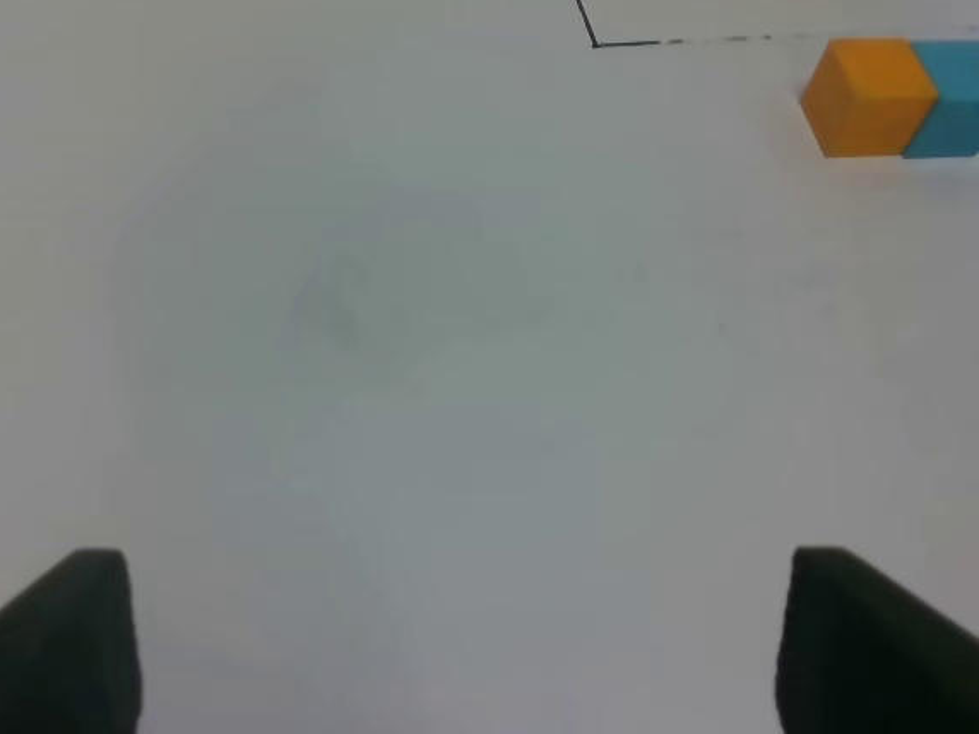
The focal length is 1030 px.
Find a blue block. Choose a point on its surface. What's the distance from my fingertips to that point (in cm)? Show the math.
Where the fingertips would meet: at (469, 582), depth ≈ 12.4 cm
Blue block: at (950, 130), depth ≈ 48.5 cm
Ahead = object depth - fingertip depth = 48.5 - 12.4 = 36.1 cm
Right of the fingertips ≈ 23.2 cm
Down from the fingertips ≈ -12.2 cm
Straight-line distance = sqrt(ahead^2 + right^2 + down^2) = sqrt(36.1^2 + 23.2^2 + (-12.2)^2) = 44.6 cm
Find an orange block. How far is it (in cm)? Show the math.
Position in the image: (870, 93)
Opposite edges: (803, 98), (937, 98)
Apparent size = 937 - 803 = 134 px
True size ≈ 6.0 cm
Distance = focal length * true size / apparent size = 1030 * 6.0 / 134 = 46.1 cm
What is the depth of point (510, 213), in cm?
45.6
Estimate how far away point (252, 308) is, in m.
0.41
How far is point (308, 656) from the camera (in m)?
0.33
